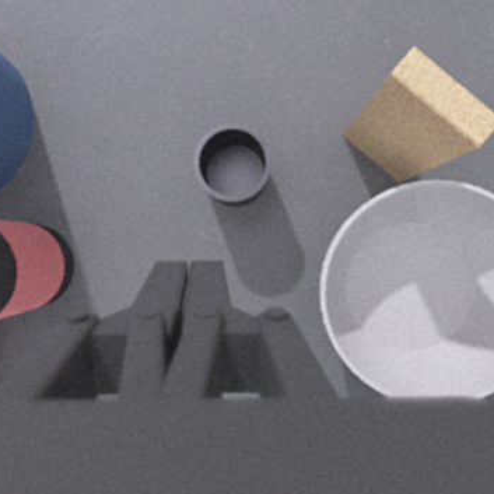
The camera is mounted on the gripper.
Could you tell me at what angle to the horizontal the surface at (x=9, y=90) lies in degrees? 89
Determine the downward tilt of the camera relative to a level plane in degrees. 89
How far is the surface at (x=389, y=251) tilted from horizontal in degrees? 0
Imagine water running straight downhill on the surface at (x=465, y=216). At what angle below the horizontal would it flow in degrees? 60
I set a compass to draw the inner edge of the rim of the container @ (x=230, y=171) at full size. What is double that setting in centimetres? 3.1
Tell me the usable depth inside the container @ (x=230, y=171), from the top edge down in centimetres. 3.8
